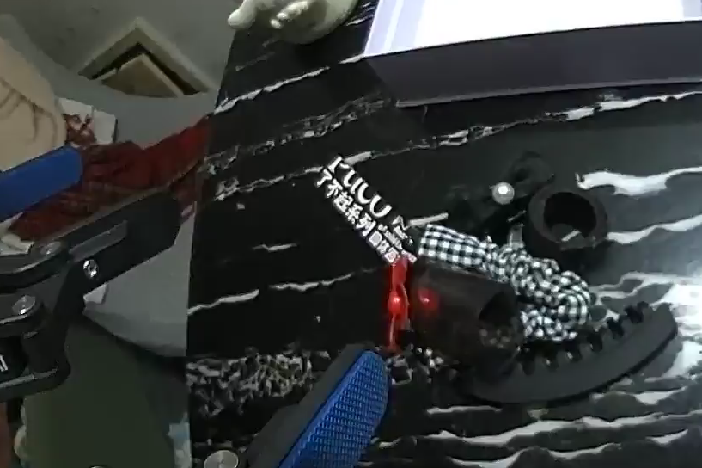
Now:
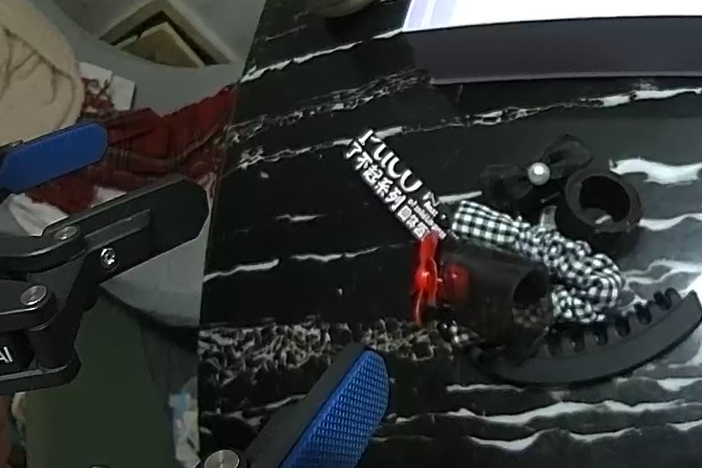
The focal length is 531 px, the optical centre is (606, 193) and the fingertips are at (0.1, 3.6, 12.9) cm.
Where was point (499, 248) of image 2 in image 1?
[466, 270]
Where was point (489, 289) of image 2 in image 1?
[459, 312]
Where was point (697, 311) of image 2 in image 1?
[670, 323]
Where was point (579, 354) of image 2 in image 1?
[554, 372]
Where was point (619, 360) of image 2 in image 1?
[595, 376]
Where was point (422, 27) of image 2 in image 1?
[384, 51]
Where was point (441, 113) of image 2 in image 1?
[409, 134]
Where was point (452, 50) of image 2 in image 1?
[415, 72]
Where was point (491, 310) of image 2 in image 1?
[462, 333]
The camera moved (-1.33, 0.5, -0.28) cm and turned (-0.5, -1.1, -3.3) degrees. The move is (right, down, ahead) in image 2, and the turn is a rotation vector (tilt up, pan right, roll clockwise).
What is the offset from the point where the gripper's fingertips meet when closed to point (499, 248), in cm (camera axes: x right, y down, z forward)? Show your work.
Match in image 1: (466, 270)
Lens distortion: too large to triangulate
Depth by eye ≈ 25.8 cm
Right of the camera = (x - centre x) · depth / focal length = (499 - 606) · 25.8 / 531 = -5.2 cm
Down from the camera = (y - centre y) · depth / focal length = (248 - 193) · 25.8 / 531 = 2.7 cm
From the fingertips = (right, down, depth) - fingertips = (-5.2, 2.7, 25.8) - (0.1, 3.6, 12.9) = (-5.3, -0.9, 12.9) cm
Would closing now pinch that exact spot? no
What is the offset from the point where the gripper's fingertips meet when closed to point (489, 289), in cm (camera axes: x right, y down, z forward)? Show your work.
Match in image 1: (459, 312)
Lens distortion: too large to triangulate
Depth by eye ≈ 23.8 cm
Right of the camera ≈ -5.4 cm
Down from the camera ≈ 4.4 cm
From the fingertips = (right, down, depth) - fingertips = (-5.4, 4.4, 23.8) - (0.1, 3.6, 12.9) = (-5.5, 0.8, 10.9) cm
Would closing now pinch that exact spot? no
